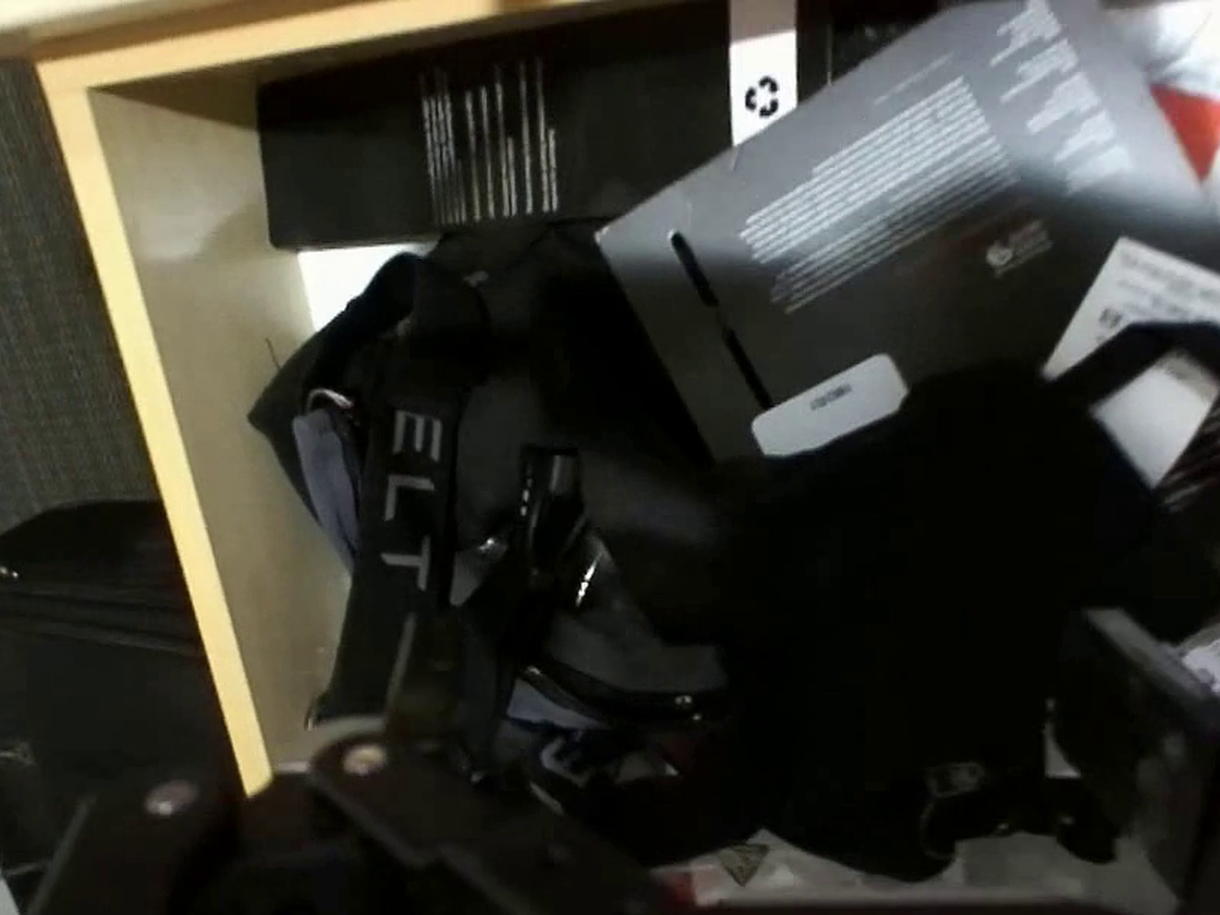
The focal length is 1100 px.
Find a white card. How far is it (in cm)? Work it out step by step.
Pixel: (856, 399)
Endpoints: (759, 445), (900, 375)
Apparent size = √((900 − 759)² + (445 − 375)²) = 157 px
Actual size ≈ 3.8 cm
Depth = focal length × actual size / apparent size = 1100 × 3.8 / 157 = 26.6 cm
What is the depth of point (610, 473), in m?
0.273
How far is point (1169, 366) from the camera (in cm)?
24.5
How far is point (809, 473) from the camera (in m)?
0.261
